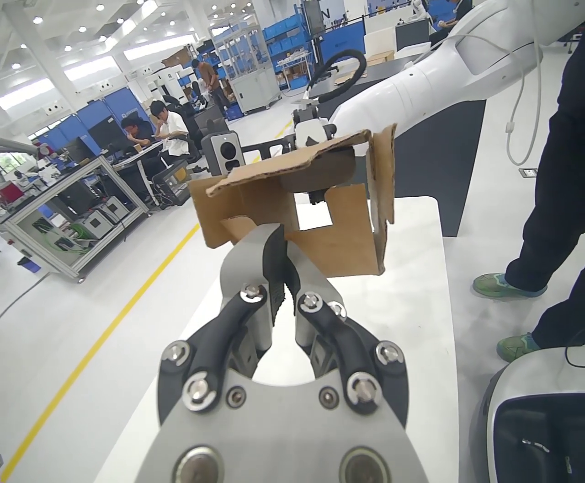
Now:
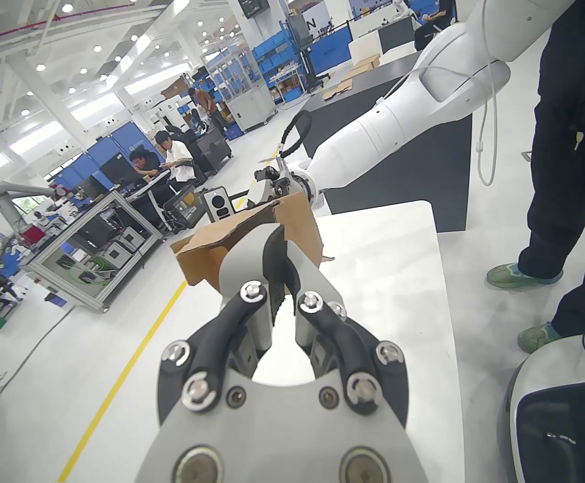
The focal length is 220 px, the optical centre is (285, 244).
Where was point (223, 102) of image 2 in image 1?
[226, 79]
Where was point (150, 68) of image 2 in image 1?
[152, 35]
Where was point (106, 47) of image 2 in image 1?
[110, 7]
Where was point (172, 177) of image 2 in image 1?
[165, 150]
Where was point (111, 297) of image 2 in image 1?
[88, 268]
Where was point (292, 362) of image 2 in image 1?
[281, 346]
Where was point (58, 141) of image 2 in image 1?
[47, 99]
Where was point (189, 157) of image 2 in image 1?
[185, 131]
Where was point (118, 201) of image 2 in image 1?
[104, 168]
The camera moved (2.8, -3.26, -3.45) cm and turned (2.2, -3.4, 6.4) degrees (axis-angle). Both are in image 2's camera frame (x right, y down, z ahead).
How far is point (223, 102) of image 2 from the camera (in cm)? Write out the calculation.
Match in image 1: (226, 79)
Lens distortion: small
Corrected for the turn = (226, 79) rotated by (-2.2, 3.4, -6.4) degrees = (224, 101)
Disparity in x = 224 - 223 = 1 px, too small to triangulate
Depth by eye ≈ 499.0 cm
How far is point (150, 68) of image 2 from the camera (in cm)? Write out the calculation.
Match in image 1: (152, 35)
Lens distortion: too large to triangulate
Depth by eye ≈ 560.5 cm
